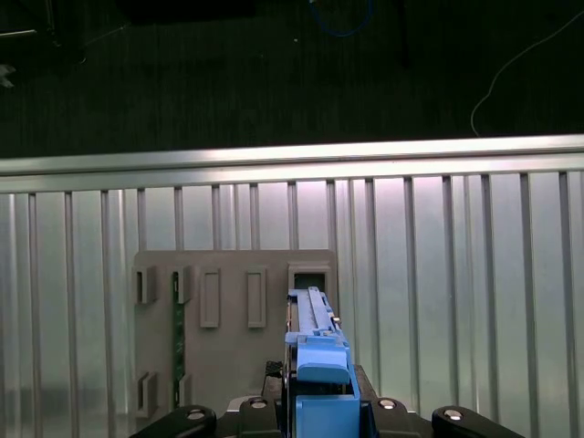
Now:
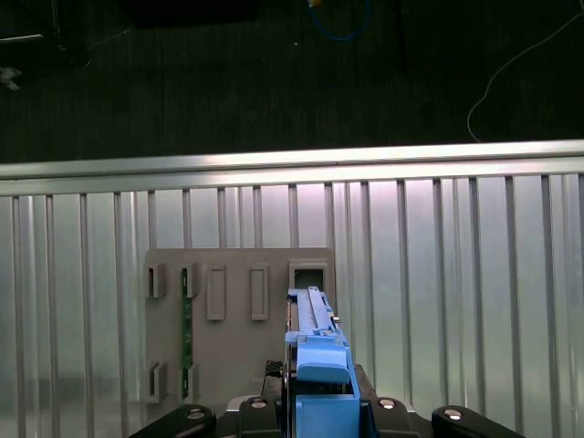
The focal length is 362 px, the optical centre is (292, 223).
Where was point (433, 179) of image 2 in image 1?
[443, 176]
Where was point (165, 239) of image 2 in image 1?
[156, 240]
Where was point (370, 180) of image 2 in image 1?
[376, 177]
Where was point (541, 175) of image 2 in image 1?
[559, 172]
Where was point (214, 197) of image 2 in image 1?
[208, 195]
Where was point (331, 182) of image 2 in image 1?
[334, 180]
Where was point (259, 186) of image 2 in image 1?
[256, 184]
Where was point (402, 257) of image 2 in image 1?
[410, 260]
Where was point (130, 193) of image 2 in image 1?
[119, 191]
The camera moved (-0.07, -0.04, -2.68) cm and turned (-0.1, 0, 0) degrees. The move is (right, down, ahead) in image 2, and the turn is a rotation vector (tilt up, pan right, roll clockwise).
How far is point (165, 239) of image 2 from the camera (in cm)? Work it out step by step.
In image 1: (156, 240)
Lens distortion: small
Corrected for the turn = (156, 240) rotated by (0.1, 0, 0) degrees = (156, 239)
Parallax in x = 156 - 165 = -9 px, too small to triangulate
Depth by eye: about 40.2 cm
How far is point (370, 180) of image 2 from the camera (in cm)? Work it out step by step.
In image 1: (376, 177)
Lens distortion: small
Corrected for the turn = (376, 177) rotated by (0.1, 0, 0) degrees = (376, 176)
Parallax in x = 376 - 370 = 6 px, too small to triangulate
Depth by eye: about 39.9 cm
